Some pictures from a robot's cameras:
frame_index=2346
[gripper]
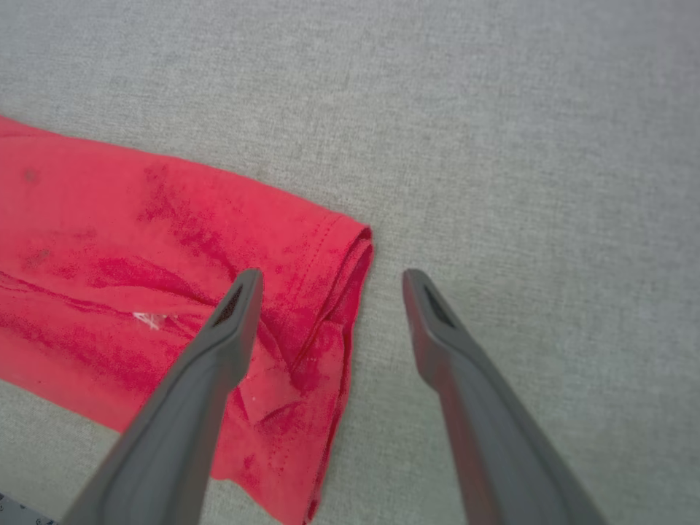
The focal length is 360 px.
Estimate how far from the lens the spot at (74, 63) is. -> 8.1 inches
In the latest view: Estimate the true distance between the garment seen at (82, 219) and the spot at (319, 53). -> 5.9 inches
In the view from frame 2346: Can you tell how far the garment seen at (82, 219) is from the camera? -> 6.5 inches
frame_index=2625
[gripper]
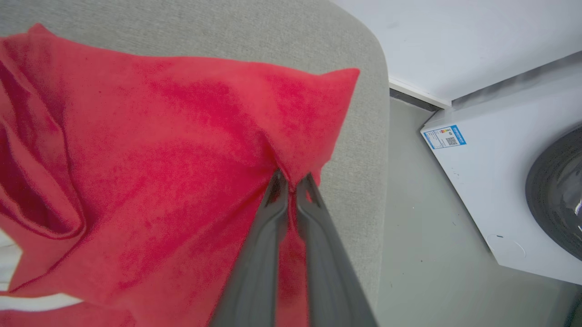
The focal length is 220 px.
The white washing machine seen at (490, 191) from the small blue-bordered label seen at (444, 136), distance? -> 8.6 inches
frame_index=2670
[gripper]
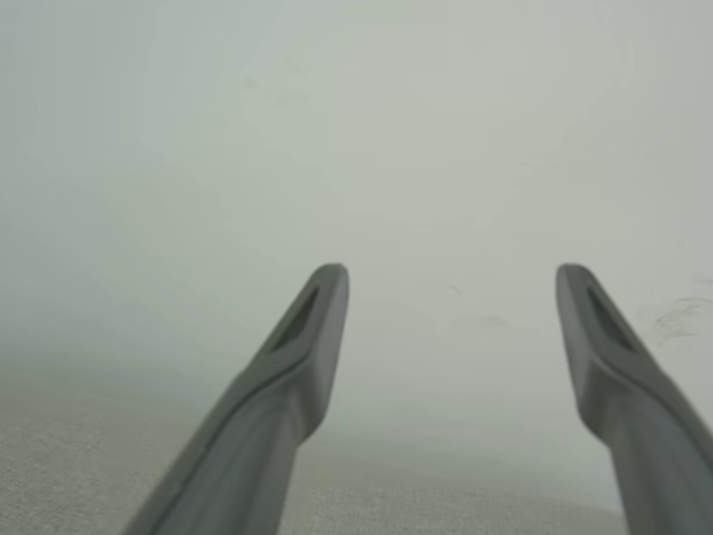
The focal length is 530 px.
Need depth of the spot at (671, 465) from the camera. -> 2.5 inches
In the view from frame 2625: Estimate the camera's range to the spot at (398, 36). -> 19.3 inches
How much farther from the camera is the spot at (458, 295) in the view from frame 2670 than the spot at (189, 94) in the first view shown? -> 14.4 inches
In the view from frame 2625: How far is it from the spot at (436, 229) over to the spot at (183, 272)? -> 31.8 inches
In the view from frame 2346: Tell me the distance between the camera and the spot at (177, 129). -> 7.3 inches
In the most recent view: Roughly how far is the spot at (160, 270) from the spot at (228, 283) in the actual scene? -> 3.0 inches
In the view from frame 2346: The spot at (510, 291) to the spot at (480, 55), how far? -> 4.7 inches
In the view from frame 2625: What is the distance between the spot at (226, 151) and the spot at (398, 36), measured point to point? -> 20.7 inches
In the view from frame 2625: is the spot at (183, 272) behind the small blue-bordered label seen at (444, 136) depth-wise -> nope
